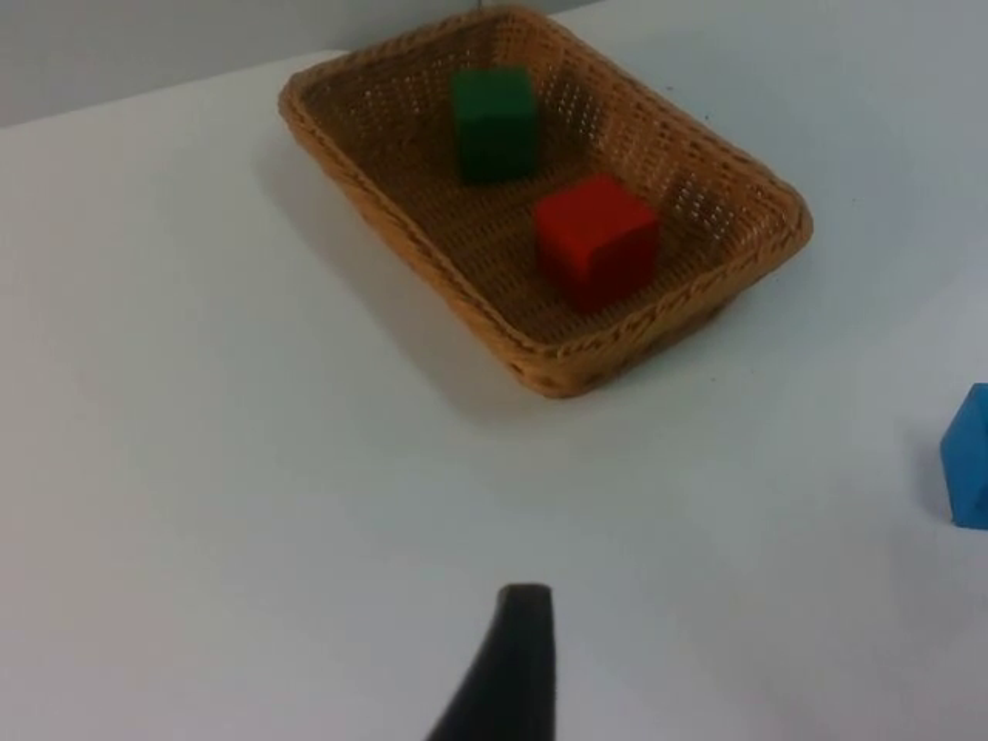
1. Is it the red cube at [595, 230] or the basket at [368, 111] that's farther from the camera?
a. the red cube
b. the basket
b
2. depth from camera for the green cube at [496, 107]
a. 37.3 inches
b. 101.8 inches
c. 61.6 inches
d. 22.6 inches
d
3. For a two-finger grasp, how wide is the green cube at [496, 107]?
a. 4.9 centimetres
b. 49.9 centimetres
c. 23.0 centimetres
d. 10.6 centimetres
a
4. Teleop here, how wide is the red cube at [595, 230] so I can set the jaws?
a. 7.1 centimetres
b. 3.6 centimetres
a
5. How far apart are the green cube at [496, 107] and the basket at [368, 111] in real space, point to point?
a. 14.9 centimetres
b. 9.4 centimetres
b
